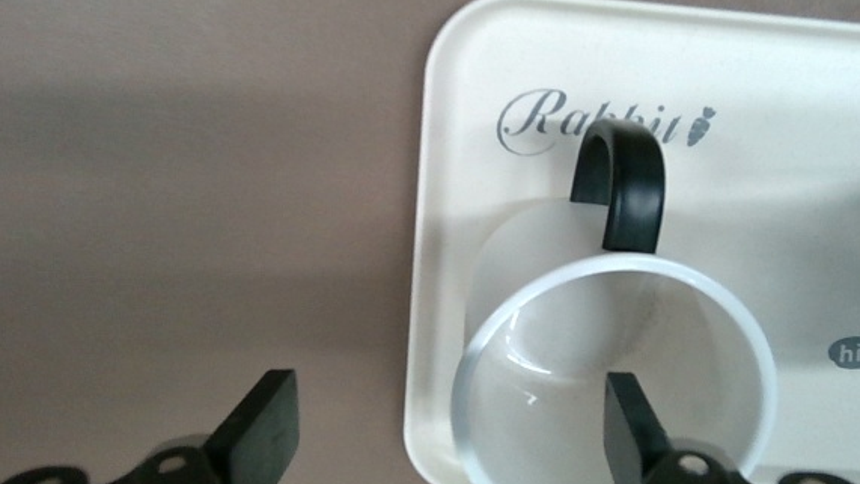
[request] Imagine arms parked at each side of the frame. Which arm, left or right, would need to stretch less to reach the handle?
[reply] Right
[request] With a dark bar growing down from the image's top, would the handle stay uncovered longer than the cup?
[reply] No
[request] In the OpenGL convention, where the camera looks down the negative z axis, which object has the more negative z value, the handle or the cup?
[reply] The cup
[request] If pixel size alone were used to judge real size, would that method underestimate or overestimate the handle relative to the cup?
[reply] Overestimate
